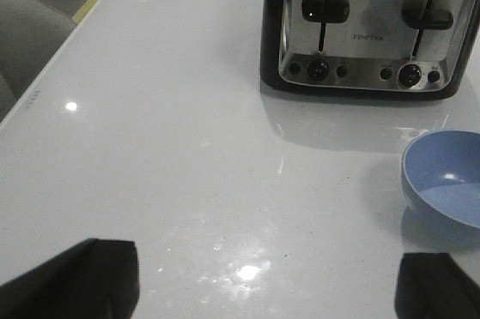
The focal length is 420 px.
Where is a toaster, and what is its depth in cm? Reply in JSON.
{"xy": [397, 45], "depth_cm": 51.6}
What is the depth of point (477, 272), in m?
0.39
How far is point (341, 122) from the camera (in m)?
0.55
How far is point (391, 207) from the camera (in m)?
0.45
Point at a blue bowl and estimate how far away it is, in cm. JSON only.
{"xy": [476, 189], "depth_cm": 45.3}
